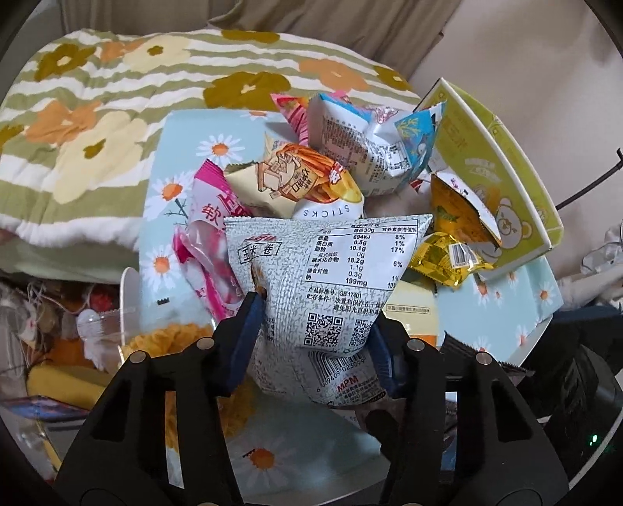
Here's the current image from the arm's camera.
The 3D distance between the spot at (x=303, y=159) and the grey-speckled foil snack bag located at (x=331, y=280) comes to 9.2 cm.
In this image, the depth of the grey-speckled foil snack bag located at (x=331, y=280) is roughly 9.3 cm.
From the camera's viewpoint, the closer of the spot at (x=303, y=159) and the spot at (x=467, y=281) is the spot at (x=303, y=159).
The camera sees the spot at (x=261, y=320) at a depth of 10.0 cm.
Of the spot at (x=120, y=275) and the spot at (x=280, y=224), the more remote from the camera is the spot at (x=120, y=275).
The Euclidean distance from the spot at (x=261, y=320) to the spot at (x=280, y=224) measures 4.7 cm.
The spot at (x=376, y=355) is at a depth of 8.3 cm.
